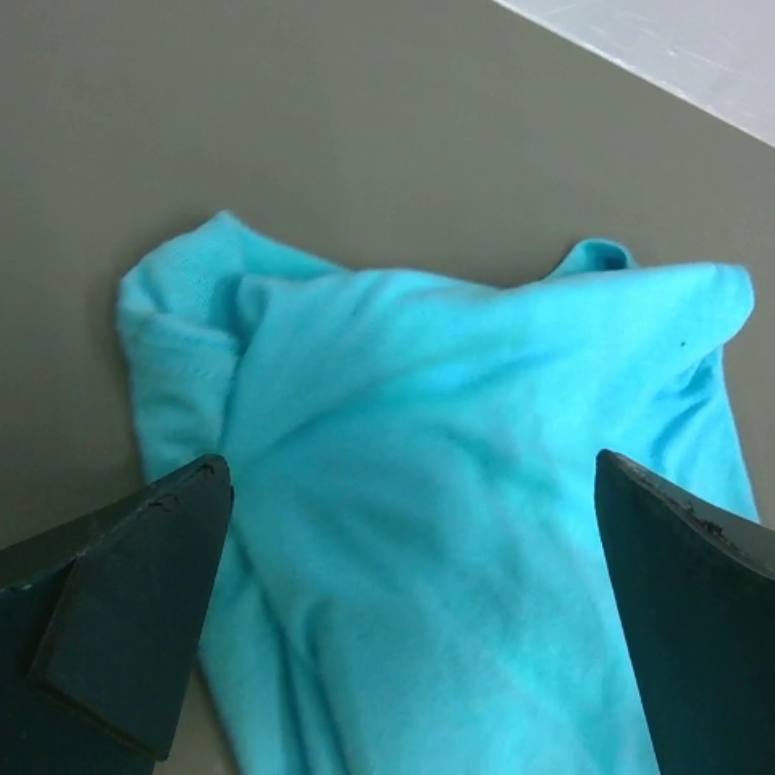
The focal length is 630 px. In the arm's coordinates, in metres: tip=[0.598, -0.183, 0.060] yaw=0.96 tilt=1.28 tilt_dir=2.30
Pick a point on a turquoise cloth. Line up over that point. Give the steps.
Turquoise cloth: pixel (412, 620)
Spot straight below the gripper: (363, 481)
Error right in the picture ≈ 0.014 m
Error up in the picture ≈ -0.034 m
Picture right, in the arm's axes = (cos(yaw), sin(yaw)) = (cos(0.96), sin(0.96)) = (0.574, 0.819)
Picture up, in the arm's axes = (-sin(yaw), cos(yaw)) = (-0.819, 0.574)
Move = error right × picture right + error up × picture up = 0.014 × (0.574, 0.819) + (-0.034) × (-0.819, 0.574) = (0.036, -0.008) m
New position = tip + move = (0.598, -0.183) + (0.036, -0.008) = (0.634, -0.191) m
Length of the move = √(0.036² + (-0.008)²) = 0.037 m
Lined up before the move (within 0.02 m)? 0.037 ≥ 0.02, so no
